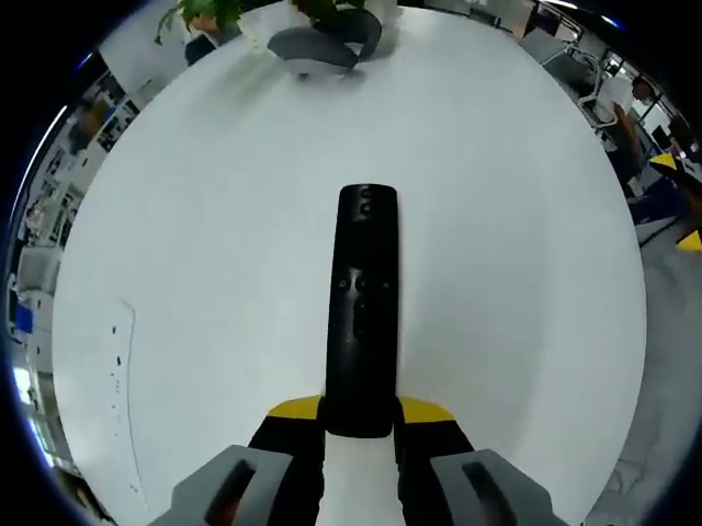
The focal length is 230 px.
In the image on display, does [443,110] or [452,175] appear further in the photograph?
[443,110]

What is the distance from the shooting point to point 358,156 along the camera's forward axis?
0.163 m

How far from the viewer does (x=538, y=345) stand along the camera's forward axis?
0.410 feet

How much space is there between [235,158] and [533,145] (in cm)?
30.9

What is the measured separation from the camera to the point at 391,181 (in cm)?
15.6

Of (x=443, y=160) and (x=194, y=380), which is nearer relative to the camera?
(x=194, y=380)

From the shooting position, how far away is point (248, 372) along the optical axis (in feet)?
0.419

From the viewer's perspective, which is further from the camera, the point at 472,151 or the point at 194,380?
the point at 472,151

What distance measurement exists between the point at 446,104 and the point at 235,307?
0.273 meters

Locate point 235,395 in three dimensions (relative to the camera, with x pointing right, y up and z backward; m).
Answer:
(-0.085, -0.076, -0.124)

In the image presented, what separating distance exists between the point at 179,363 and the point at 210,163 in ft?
0.609

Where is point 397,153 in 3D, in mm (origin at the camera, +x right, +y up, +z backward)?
(27, 101, -163)

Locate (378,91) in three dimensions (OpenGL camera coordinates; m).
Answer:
(0.017, 0.205, -0.188)

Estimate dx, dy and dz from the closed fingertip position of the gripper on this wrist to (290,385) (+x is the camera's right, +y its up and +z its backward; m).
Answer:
(-0.042, -0.012, -0.001)

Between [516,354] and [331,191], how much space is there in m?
0.171

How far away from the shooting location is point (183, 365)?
0.128 meters

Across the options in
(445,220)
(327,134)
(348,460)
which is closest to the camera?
(348,460)

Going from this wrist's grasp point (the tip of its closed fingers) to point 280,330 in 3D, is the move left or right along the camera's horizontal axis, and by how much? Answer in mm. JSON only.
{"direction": "left", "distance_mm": 48}

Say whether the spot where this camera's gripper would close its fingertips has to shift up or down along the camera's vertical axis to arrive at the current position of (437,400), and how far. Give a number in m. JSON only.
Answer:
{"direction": "down", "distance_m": 0.021}

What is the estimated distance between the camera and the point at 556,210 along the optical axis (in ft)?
0.491

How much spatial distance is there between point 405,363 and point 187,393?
16.3 centimetres

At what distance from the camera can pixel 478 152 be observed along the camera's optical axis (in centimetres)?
16.4

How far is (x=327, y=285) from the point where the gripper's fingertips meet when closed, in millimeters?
54

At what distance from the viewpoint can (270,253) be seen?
0.477ft

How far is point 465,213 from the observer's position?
0.149 metres

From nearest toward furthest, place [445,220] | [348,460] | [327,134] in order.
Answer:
[348,460]
[445,220]
[327,134]

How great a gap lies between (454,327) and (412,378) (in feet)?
0.130
